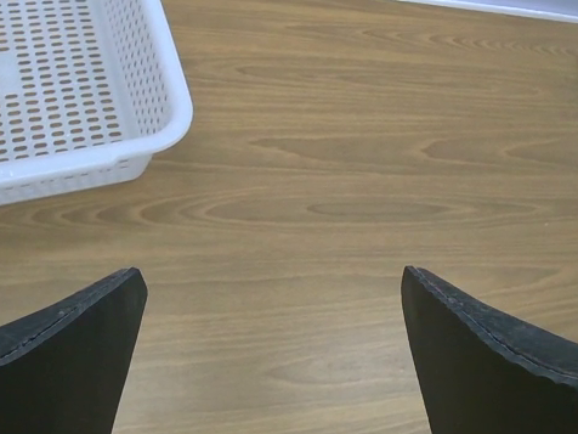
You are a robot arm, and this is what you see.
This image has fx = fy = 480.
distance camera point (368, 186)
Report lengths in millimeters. 479 millimeters
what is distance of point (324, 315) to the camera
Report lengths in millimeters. 409 millimeters
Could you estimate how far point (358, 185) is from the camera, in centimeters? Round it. 48 centimeters
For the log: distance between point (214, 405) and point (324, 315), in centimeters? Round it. 12 centimeters
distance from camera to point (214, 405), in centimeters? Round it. 36 centimeters
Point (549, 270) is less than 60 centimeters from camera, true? yep
